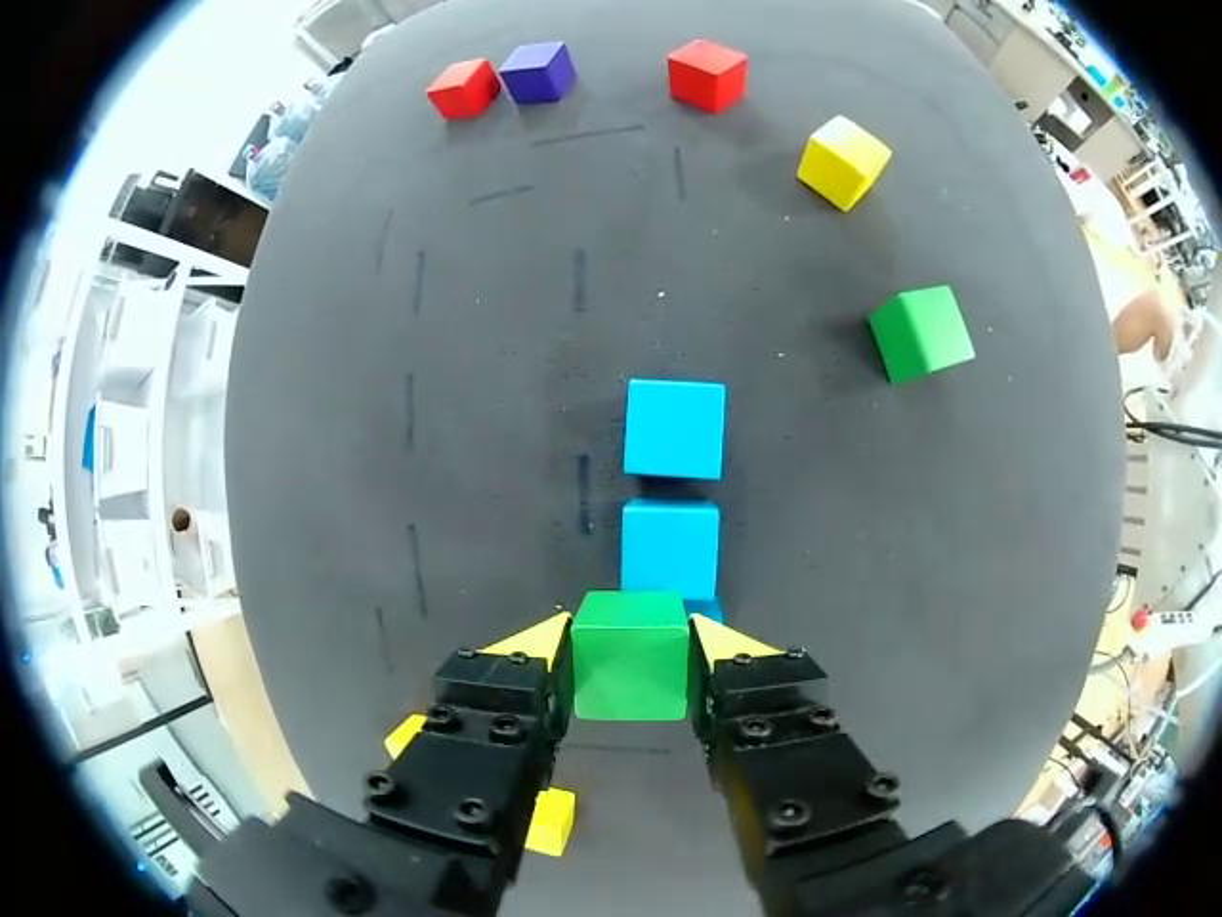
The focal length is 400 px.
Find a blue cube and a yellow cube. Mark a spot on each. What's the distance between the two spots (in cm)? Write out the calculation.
Blue cube: at (676, 419), depth ≈ 12.1 cm
Yellow cube: at (846, 157), depth ≈ 10.9 cm
Gap across the image ≈ 13.4 cm
Depth gap = 12.1 − 10.9 = 1.2 cm
Distance = √(gap across the image² + depth gap²) = √(13.4² + 1.2²) = 13.5 cm
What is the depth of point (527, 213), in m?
0.157
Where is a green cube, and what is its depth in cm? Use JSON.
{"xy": [919, 329], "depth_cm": 10.9}
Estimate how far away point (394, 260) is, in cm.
16.7
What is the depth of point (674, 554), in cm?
12.2
